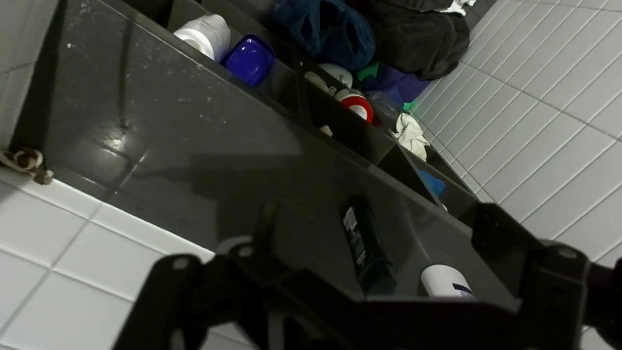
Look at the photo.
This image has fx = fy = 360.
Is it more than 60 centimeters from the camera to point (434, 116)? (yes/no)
Yes.
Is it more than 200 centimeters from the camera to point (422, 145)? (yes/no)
No.
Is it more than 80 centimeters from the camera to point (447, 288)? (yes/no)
No.
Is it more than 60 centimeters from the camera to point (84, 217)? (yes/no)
No.
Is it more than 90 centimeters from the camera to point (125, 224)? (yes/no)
No.
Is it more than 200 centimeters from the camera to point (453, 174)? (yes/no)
No.
